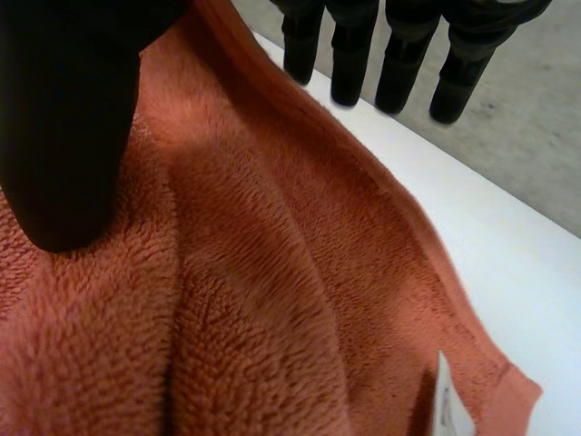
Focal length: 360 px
<question>From the spot at (x=547, y=163), how far is the spot at (x=371, y=122)? Report lengths in centimeters.</question>
<answer>about 21.9 centimeters</answer>
<question>How far back from the lens is the spot at (x=514, y=181)? Report lengths in centimeters.</question>
<answer>about 45.7 centimeters</answer>
<question>What's the distance between the spot at (x=552, y=44) and the spot at (x=517, y=122)? Report lengths in centimeters.</question>
<answer>about 8.9 centimeters</answer>
<question>Give the depth of the spot at (x=552, y=44) relative to the camera. Report lengths in centimeters.</question>
<answer>about 40.4 centimeters</answer>
<question>Find the distance between the spot at (x=475, y=94) and the camera. Report lengths in centimeters.</question>
<answer>about 46.2 centimeters</answer>
<question>Could you estimate how far the spot at (x=517, y=122) is from the camera? Report lengths in centimeters.</question>
<answer>about 44.1 centimeters</answer>
<question>Work out how far the spot at (x=475, y=94) is from the spot at (x=488, y=181). Report lengths in centimeters.</question>
<answer>about 11.5 centimeters</answer>
<question>Tell me if the spot at (x=547, y=163) is beyond 90 centimeters from the camera.</question>
<answer>no</answer>
